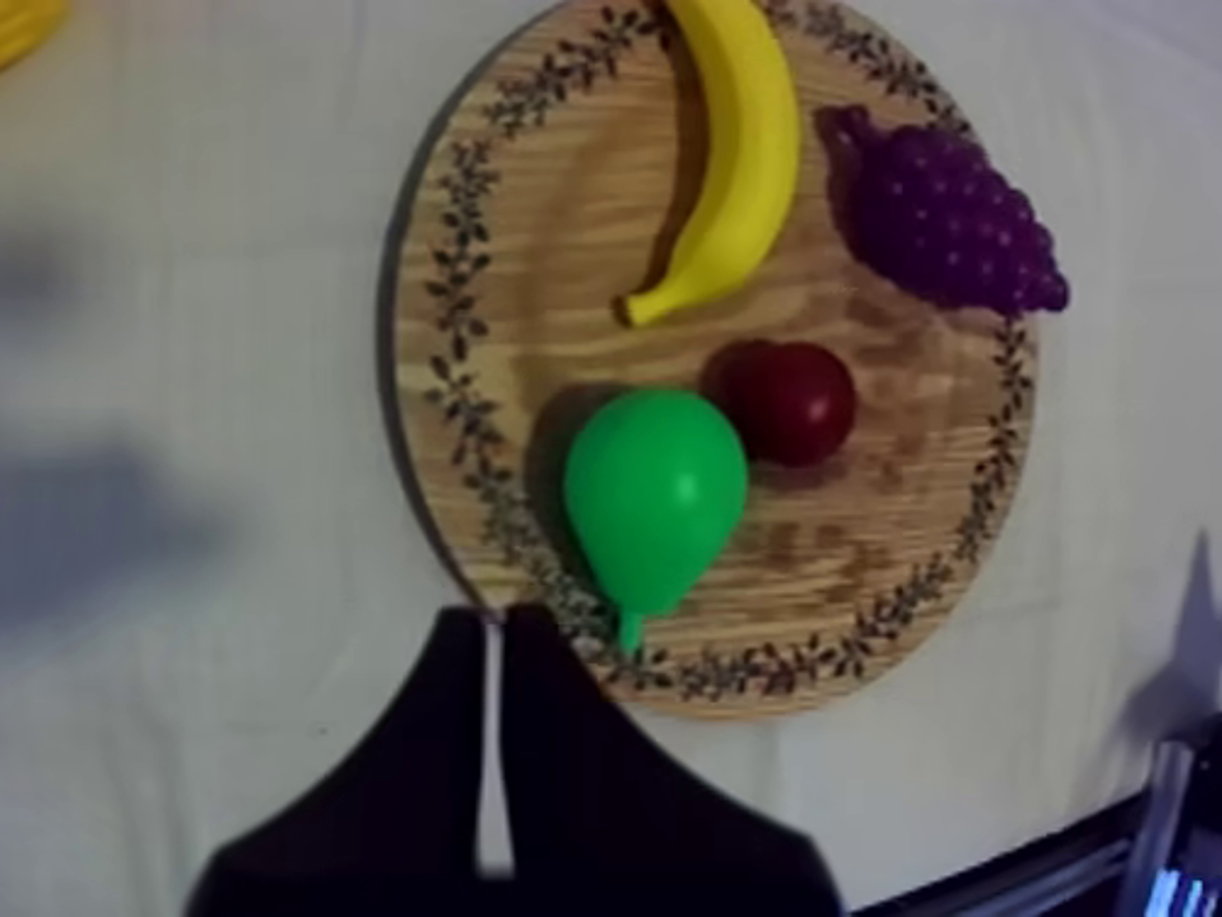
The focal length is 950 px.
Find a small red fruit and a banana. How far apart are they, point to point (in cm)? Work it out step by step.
Small red fruit: pixel (784, 388), depth ≈ 36.0 cm
Banana: pixel (750, 179), depth ≈ 35.3 cm
Offset in the image plane ≈ 8.5 cm
Depth offset = 36.0 - 35.3 = 0.7 cm
Distance = √(offset in the image plane² + depth offset²) = √(8.5² + 0.7²) = 8.5 cm
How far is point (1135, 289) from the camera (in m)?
0.477
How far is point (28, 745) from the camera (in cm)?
32.2
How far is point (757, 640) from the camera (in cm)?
39.7
